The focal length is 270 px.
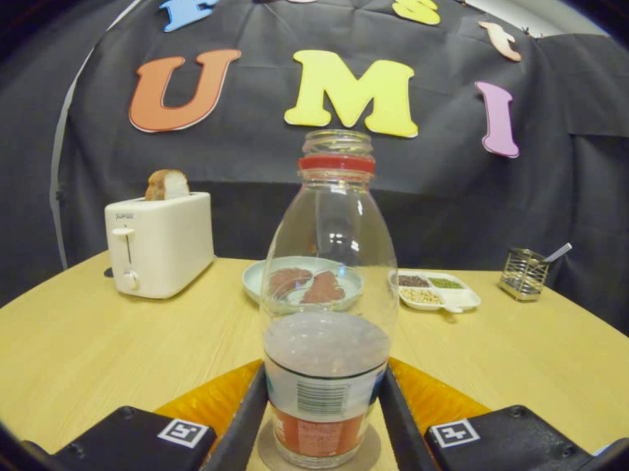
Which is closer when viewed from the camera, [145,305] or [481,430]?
[481,430]

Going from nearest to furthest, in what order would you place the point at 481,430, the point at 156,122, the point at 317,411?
the point at 481,430
the point at 317,411
the point at 156,122

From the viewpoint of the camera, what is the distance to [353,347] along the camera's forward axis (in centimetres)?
9.8

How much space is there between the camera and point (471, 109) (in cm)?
65.7

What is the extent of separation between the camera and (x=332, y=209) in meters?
0.11

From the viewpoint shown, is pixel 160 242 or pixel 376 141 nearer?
pixel 160 242

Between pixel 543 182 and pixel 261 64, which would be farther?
pixel 543 182

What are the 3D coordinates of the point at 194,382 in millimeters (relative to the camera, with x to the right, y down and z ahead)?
(-121, 162, 210)

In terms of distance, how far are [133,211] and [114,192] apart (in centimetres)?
41.8

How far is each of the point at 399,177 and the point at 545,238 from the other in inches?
27.01

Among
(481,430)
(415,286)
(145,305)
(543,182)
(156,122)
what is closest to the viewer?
(481,430)

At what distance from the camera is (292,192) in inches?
25.09

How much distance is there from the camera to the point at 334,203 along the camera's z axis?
10.7cm

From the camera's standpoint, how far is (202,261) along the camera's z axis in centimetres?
46.8

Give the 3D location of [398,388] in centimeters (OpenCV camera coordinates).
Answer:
(3.8, 7.9, 10.0)

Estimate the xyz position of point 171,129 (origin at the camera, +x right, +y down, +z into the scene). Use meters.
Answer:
(-0.366, -0.323, 0.584)

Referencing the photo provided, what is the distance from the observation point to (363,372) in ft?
0.33

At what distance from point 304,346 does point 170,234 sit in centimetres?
33.4

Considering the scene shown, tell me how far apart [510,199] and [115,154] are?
3.926 feet

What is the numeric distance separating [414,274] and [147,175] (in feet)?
2.30

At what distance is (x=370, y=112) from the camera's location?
635mm

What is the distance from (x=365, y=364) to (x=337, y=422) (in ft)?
0.14

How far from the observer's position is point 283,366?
101mm
